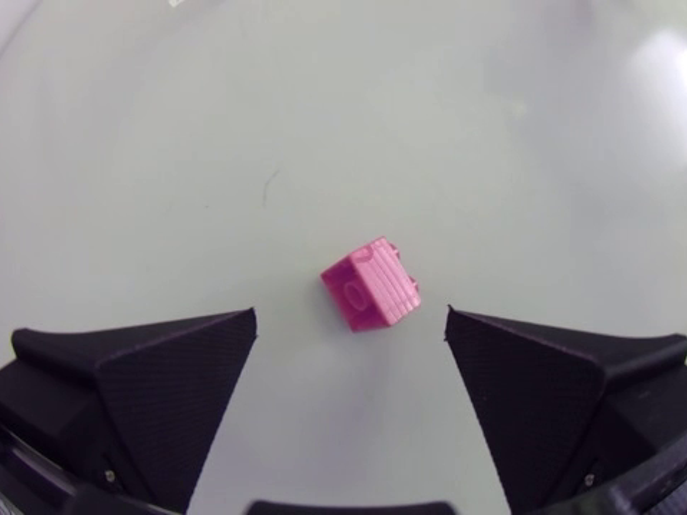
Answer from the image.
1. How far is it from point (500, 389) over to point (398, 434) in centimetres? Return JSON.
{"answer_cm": 9.3}
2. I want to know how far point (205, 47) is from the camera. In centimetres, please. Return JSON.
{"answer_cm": 16.5}
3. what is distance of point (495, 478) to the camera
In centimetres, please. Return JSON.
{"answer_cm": 14.6}
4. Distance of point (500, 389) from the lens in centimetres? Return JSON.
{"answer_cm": 7.9}
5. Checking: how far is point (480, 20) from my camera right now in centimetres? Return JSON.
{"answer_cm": 14.8}
